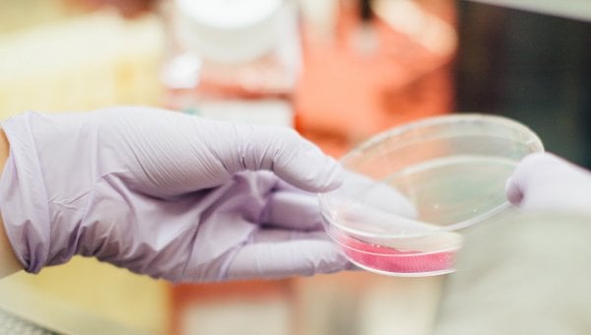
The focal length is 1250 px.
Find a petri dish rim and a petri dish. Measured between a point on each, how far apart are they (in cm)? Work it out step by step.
Petri dish rim: at (426, 123), depth: about 57.0 cm
Petri dish: at (424, 190), depth: about 57.4 cm
Difference across the image: about 3.1 cm
Depth difference = 57.4 - 57.0 = 0.4 cm
Total distance = sqrt(difference across the image^2 + depth difference^2) = sqrt(3.1^2 + 0.4^2) = 3.1 cm
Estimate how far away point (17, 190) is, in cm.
49.2
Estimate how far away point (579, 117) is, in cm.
64.9
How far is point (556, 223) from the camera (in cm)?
40.8
